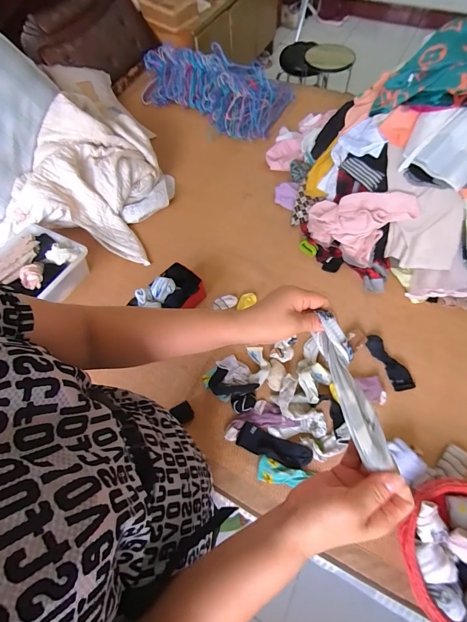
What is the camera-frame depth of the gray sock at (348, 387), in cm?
35.0
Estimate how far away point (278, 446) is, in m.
0.810
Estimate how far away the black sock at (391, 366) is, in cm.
93.5
